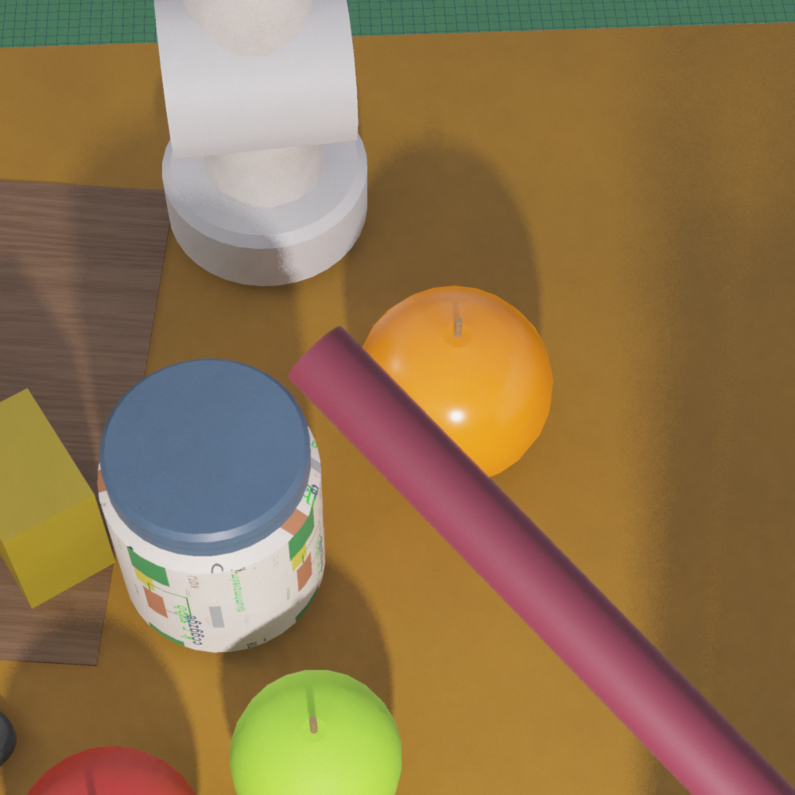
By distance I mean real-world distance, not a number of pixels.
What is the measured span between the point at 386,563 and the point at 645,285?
0.174 metres

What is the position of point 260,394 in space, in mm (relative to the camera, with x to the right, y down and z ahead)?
(-47, -1, 563)

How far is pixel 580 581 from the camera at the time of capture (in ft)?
0.883

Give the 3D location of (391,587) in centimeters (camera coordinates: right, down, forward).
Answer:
(-0.2, 7.4, 63.1)

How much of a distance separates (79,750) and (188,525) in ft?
0.378

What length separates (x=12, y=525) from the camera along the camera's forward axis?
57.7 centimetres

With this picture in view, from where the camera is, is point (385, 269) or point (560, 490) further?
point (385, 269)

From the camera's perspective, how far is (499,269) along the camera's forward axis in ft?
2.325

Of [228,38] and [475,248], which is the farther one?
[475,248]

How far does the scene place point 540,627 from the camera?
0.269m

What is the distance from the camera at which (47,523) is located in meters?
0.580

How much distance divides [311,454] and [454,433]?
0.061 metres

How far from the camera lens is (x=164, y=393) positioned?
0.562 meters

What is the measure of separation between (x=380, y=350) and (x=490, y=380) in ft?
0.146

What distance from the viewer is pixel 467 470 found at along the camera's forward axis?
0.271 metres

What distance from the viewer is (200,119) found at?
2.025ft

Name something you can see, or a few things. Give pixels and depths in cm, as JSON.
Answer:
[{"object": "jar", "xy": [214, 503], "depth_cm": 54.1}]

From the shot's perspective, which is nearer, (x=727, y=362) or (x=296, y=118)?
(x=296, y=118)
